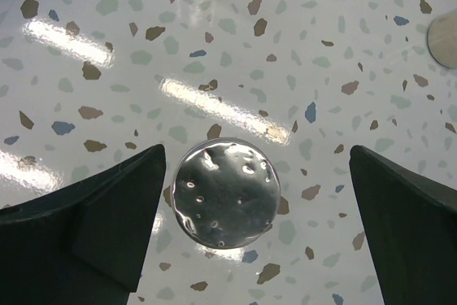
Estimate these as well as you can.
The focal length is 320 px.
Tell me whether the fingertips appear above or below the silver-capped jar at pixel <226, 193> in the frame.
The fingertips appear above the silver-capped jar at pixel <226, 193> in the frame.
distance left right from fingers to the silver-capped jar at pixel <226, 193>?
It comes to 0.6 inches left.
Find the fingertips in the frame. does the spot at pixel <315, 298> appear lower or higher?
In the frame, the spot at pixel <315, 298> appears lower than the fingertips.
